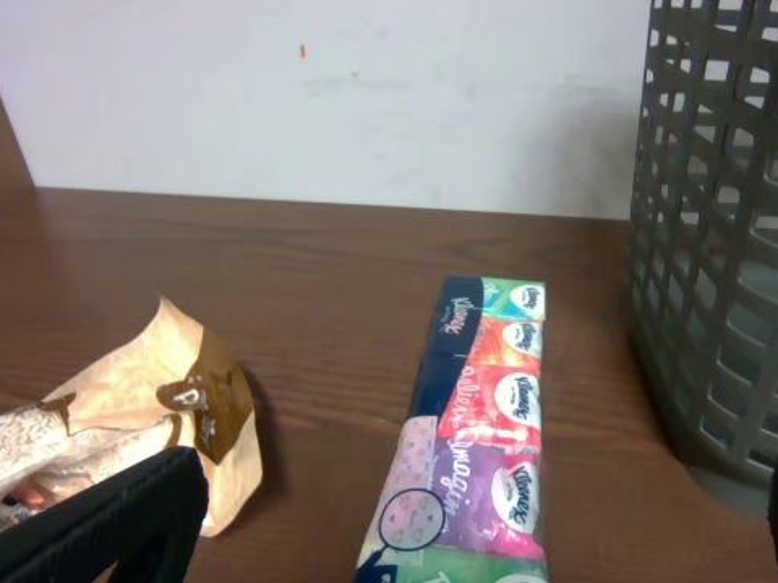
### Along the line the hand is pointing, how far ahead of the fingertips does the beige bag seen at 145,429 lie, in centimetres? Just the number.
14.4

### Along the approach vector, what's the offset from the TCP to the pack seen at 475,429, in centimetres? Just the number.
12.3

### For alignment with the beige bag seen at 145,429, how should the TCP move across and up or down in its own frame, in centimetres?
left: 16.3, down: 11.5

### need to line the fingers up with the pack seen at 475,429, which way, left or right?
right

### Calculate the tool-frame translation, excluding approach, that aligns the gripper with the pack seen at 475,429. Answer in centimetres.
right: 1.0, down: 9.5

